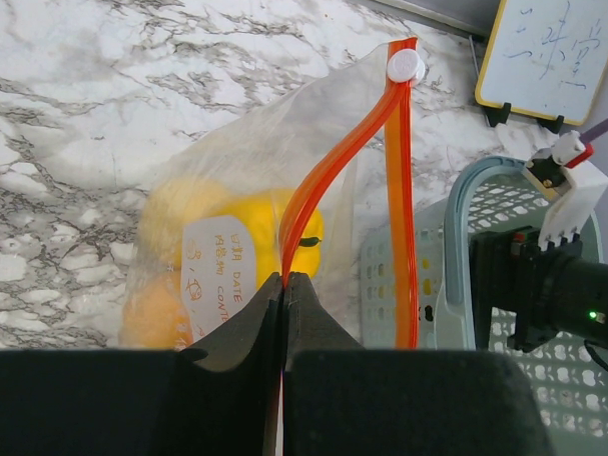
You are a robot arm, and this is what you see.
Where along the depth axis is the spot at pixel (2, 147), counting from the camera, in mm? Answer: Close to 315 millimeters.
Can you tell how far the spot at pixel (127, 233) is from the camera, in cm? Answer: It's roughly 34.4 centimeters from the lens.
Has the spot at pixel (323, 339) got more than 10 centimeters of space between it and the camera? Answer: Nope.
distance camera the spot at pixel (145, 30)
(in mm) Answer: I'd say 391 millimeters.
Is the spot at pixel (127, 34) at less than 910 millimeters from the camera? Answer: Yep.
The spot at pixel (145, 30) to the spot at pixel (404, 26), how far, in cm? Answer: The distance is about 36.9 centimeters.
